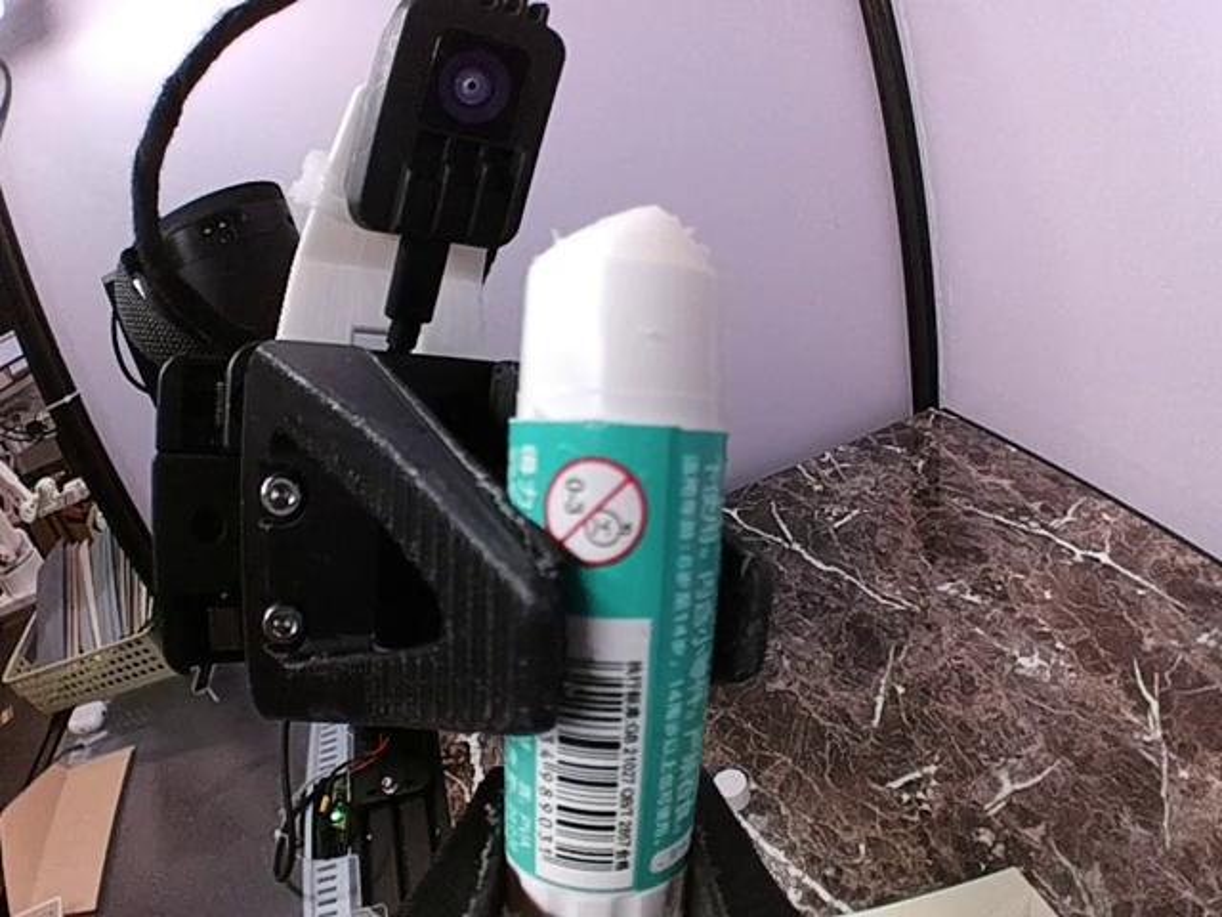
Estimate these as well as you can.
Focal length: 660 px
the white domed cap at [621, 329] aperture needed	1.9 cm
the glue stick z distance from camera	5.9 cm
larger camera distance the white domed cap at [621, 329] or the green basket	The green basket
